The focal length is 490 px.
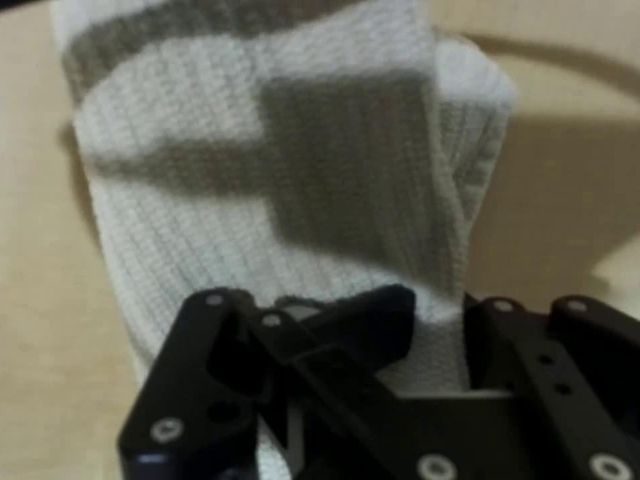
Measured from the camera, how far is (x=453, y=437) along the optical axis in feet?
0.255

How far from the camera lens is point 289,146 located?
141mm

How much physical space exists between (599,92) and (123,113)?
17.9cm

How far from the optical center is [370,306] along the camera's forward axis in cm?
13.0

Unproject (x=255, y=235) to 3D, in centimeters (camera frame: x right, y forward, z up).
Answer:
(-1.9, 14.5, 0.2)

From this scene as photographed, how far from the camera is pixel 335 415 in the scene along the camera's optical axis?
0.086 m

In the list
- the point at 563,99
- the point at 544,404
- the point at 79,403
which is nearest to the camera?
the point at 544,404

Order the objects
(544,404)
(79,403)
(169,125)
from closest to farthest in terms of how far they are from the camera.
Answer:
1. (544,404)
2. (169,125)
3. (79,403)

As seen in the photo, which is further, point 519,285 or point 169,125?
point 519,285

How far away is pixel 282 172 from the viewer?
0.468ft

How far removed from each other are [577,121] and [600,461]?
0.529 ft

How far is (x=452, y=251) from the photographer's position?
0.141m

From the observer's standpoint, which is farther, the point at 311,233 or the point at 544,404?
the point at 311,233

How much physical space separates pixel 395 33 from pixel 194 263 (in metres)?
0.088

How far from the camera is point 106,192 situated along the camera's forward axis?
14.1 cm

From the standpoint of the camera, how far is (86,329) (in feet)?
0.501

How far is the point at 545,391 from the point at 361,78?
9.3cm

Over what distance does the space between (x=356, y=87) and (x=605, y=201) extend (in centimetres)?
13.7

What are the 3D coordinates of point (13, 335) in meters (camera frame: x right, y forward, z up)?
(-0.092, 0.147, -0.029)

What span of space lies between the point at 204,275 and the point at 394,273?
0.057m

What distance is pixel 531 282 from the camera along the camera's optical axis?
20.8 centimetres

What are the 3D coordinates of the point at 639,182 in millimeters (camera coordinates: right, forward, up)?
(140, 215, 25)
